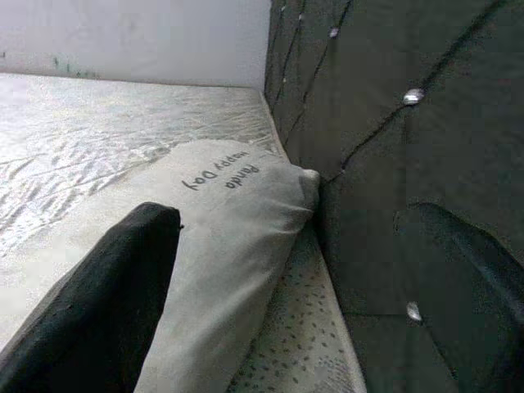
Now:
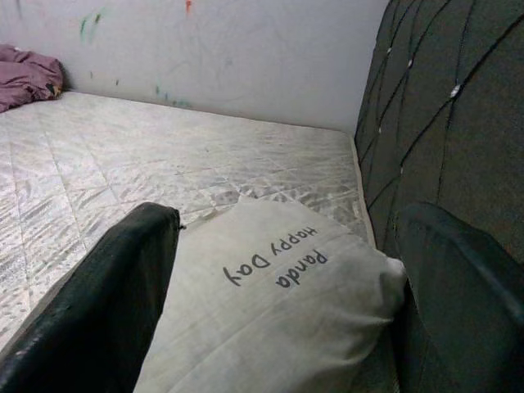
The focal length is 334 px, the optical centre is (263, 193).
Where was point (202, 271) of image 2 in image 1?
[165, 186]
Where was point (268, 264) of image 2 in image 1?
[215, 175]
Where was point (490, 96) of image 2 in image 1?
[354, 31]
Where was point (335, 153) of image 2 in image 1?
[248, 107]
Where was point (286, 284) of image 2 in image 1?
[233, 186]
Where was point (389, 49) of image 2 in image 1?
[283, 7]
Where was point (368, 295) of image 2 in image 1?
[293, 192]
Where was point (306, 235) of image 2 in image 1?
[240, 156]
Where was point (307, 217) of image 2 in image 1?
[237, 146]
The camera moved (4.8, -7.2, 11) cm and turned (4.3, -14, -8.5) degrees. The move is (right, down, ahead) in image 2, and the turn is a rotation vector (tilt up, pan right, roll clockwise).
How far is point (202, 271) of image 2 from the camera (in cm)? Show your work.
Same point in image 1: (165, 186)
Lens distortion: small
Without the rotation = (165, 186) rotated by (-4.3, 14, 8.5) degrees = (249, 203)
Shift in y = 203 − 271 = -68 px
Pixels from centre = 203 − 193 = 10 px
Depth = (focal length × move down − pixels from centre × move ahead) / shift = (334 × (-7.2) − 10 × 11) / (-68) = (-2404.8 − 110) / (-68) = -2514.8 / (-68) = 37.0 cm
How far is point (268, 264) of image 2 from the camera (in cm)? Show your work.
Same point in image 1: (215, 175)
Lens distortion: small
Without the rotation = (215, 175) rotated by (-4.3, 14, 8.5) degrees = (298, 199)
Shift in y = 199 − 264 = -65 px
Pixels from centre = 199 − 193 = 6 px
Depth = (focal length × move down − pixels from centre × move ahead) / shift = (334 × (-7.2) − 6 × 11) / (-65) = (-2404.8 − 66) / (-65) = -2470.8 / (-65) = 38.0 cm
